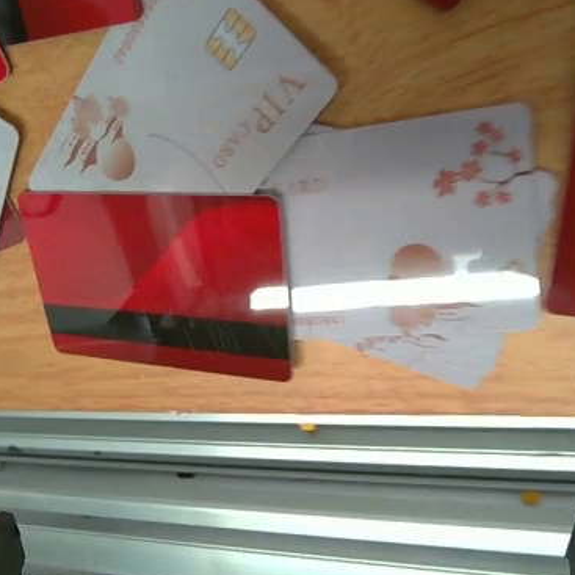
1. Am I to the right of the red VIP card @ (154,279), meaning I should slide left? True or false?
True
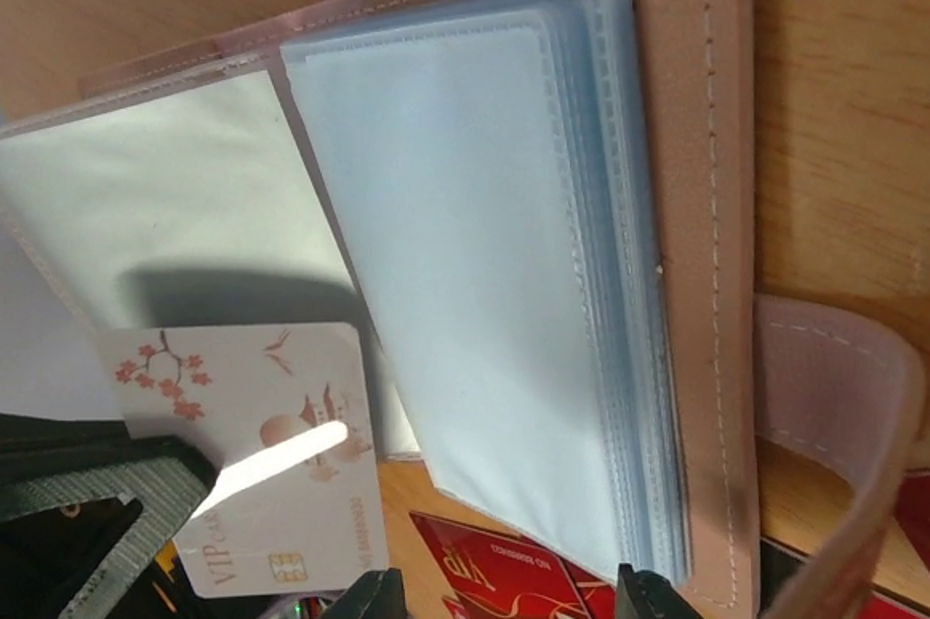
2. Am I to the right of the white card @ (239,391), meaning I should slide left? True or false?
True
